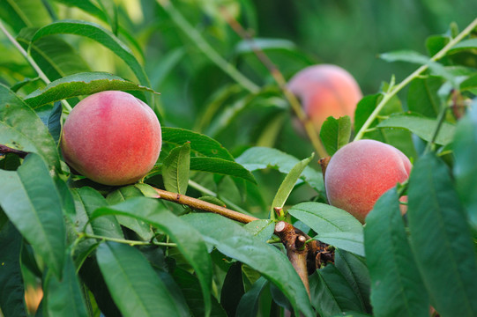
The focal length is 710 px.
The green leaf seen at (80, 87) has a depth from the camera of 484 mm.
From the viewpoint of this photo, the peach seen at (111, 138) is 486 mm away.
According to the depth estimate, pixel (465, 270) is 390 mm from the camera.
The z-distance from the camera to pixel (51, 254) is 391 mm.
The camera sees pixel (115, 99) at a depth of 492 mm.
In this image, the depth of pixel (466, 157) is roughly 372 mm.
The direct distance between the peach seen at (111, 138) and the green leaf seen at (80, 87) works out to 40 mm.
